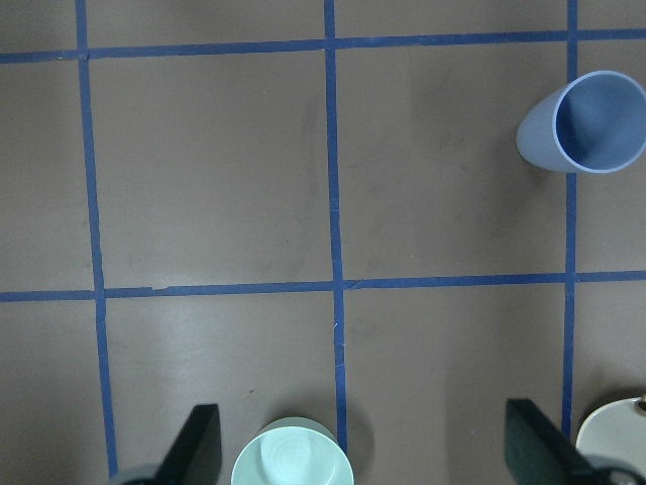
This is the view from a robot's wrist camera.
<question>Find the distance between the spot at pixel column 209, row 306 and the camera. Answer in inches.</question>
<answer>~19.0 inches.</answer>
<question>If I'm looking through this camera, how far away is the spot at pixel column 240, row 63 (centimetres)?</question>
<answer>~45.8 centimetres.</answer>
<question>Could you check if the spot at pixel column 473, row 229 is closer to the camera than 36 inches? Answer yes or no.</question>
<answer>Yes.</answer>
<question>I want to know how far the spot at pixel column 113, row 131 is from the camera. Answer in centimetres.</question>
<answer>~46.5 centimetres.</answer>
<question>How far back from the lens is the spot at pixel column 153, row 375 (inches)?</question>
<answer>~19.3 inches.</answer>
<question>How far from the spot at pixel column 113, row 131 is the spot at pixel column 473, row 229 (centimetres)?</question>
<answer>~37.3 centimetres.</answer>
